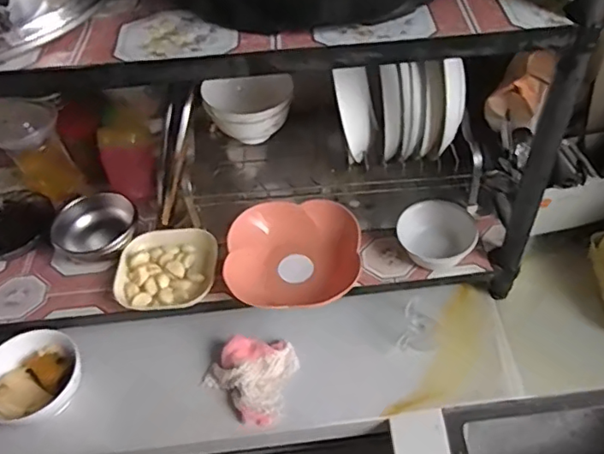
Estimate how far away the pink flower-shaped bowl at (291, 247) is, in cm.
78.5
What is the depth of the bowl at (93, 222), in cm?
83.0
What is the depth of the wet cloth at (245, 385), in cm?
77.6
